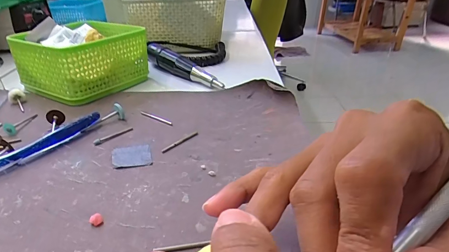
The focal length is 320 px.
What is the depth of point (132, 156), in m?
0.27
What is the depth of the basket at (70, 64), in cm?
41.9
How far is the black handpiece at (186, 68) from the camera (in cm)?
43.2
